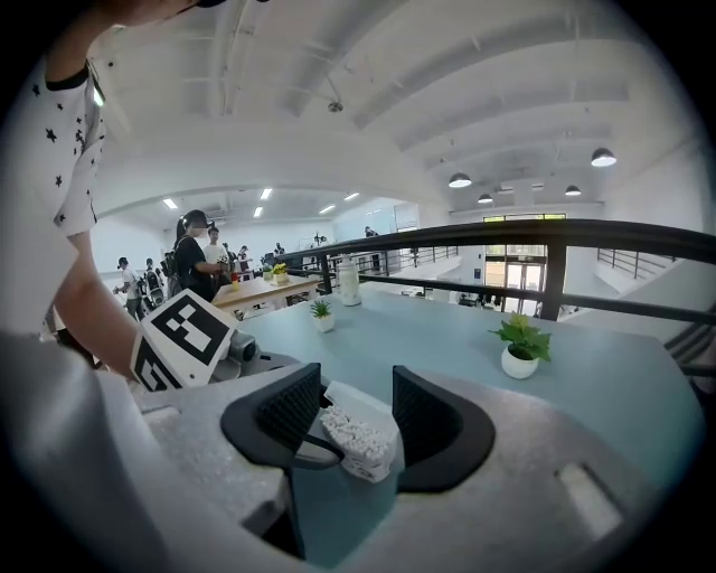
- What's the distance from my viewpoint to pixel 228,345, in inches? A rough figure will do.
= 5
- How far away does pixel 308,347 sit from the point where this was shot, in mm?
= 398
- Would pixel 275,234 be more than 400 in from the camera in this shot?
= no
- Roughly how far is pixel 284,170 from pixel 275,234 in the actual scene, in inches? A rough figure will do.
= 152
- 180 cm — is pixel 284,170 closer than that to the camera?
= no
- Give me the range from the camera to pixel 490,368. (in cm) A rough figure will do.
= 23
